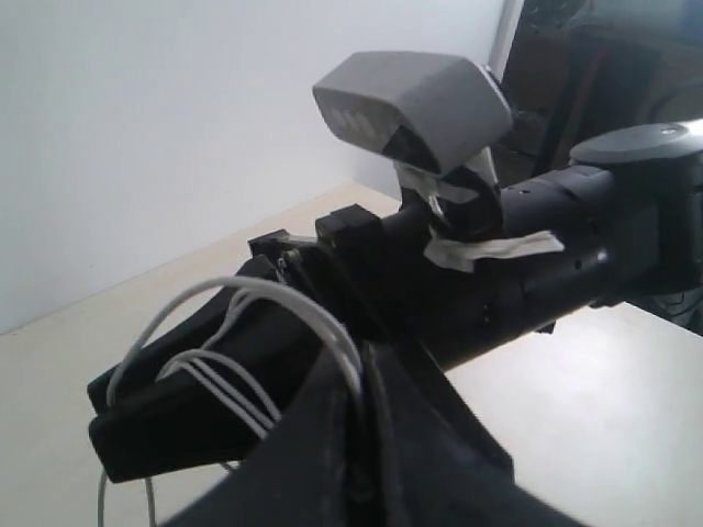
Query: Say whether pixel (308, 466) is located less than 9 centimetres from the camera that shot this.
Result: Yes.
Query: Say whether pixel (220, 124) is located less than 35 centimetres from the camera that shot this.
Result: No.
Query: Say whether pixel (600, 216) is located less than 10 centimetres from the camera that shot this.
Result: No.
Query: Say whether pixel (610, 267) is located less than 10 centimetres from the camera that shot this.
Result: No.
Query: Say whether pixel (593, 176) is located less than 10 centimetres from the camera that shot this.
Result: No.
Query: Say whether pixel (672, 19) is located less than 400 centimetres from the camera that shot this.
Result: Yes.
